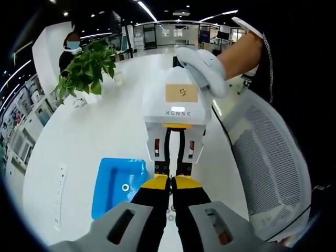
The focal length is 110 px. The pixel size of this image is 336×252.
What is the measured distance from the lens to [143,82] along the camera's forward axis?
0.645 meters

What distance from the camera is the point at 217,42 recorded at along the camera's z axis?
3709 mm

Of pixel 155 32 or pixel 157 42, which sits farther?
pixel 157 42

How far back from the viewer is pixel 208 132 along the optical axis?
0.351 m

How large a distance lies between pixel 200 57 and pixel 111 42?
600.9cm

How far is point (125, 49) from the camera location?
1.259 meters

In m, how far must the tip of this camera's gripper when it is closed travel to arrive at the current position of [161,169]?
0.049

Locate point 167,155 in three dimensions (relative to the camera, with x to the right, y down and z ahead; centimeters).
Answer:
(-0.4, 4.4, 16.6)

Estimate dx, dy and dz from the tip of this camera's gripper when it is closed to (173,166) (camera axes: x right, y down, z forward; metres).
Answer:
(0.004, 0.045, 0.164)

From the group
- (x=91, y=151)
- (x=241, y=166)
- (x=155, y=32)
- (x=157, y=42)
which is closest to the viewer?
(x=241, y=166)

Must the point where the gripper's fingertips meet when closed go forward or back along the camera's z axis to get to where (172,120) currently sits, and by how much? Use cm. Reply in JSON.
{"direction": "back", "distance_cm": 2.7}

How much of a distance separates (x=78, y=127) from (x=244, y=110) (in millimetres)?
682

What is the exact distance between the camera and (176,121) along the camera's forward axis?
8.8cm

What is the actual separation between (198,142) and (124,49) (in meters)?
1.762

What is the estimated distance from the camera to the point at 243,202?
0.602 feet

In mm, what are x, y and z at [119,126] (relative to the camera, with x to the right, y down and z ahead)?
(-189, -3, 390)

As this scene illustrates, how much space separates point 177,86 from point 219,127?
0.324 meters

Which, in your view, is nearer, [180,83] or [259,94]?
[180,83]

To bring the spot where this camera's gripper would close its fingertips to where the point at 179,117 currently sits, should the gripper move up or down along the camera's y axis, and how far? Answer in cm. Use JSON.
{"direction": "up", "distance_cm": 6.6}

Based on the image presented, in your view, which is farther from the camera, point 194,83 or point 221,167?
point 221,167

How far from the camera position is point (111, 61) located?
1.358ft

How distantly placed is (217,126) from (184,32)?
5.918 meters

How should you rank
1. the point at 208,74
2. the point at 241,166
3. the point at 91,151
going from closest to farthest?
the point at 208,74 < the point at 241,166 < the point at 91,151

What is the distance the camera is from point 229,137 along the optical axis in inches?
14.00

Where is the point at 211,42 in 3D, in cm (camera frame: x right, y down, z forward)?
(203.3, -413.0, 397.3)

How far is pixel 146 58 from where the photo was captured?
1216mm

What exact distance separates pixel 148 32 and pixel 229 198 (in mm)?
6469
